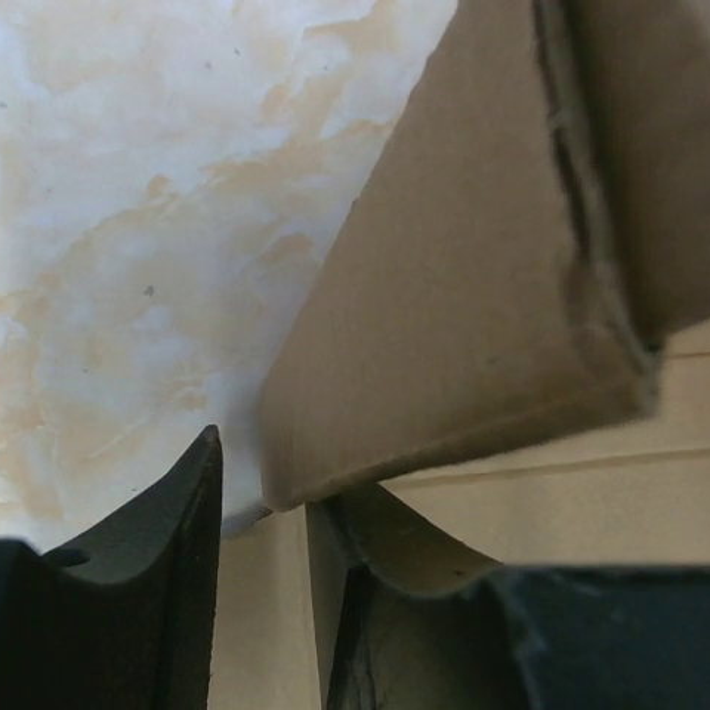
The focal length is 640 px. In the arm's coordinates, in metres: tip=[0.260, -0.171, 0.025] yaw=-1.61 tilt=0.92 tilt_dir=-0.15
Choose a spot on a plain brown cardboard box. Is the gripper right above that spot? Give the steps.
Plain brown cardboard box: pixel (497, 289)
Going straight down, the gripper lands at: (266, 438)
Offset right in the picture: about 0.006 m
Offset up in the picture: about 0.021 m
Picture right, in the arm's axes = (cos(yaw), sin(yaw)) = (cos(-1.61), sin(-1.61)) = (-0.039, -0.999)
Picture up, in the arm's axes = (-sin(yaw), cos(yaw)) = (0.999, -0.039)
Move = offset right * picture right + offset up * picture up = 0.006 * (-0.039, -0.999) + 0.021 * (0.999, -0.039) = (0.021, -0.007) m
Target = tip + move = (0.260, -0.171) + (0.021, -0.007) = (0.281, -0.178) m
Distance to move = sqrt(0.021^2 + (-0.007)^2) = 0.022 m
Lined up (within 0.02 m)? 0.022 >= 0.02, so no
